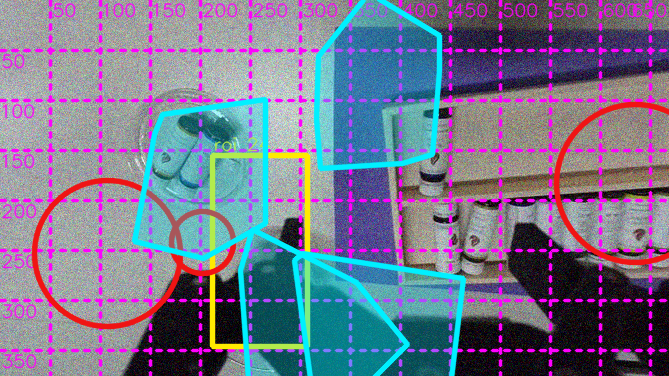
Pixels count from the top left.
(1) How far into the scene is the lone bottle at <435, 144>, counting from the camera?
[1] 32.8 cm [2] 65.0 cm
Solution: [1]
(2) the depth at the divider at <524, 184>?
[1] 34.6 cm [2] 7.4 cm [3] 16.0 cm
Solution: [1]
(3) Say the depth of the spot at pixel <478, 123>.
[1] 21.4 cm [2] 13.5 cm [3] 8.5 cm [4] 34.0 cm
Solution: [4]
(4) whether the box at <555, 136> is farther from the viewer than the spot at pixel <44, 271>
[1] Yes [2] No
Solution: [2]
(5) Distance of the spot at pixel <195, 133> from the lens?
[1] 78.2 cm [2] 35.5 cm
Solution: [2]
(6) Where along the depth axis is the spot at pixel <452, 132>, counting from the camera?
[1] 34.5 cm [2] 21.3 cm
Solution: [1]
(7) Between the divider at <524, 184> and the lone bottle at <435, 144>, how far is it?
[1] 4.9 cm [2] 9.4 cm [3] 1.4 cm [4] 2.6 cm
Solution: [2]
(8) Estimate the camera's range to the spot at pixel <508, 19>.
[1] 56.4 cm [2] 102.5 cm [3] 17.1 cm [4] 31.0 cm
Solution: [4]
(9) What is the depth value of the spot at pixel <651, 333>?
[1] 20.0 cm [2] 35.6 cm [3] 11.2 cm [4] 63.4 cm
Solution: [3]
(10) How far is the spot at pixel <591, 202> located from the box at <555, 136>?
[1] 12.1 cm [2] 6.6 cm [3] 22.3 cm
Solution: [2]
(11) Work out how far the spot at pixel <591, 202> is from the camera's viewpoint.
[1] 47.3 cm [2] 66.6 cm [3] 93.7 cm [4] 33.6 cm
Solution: [4]
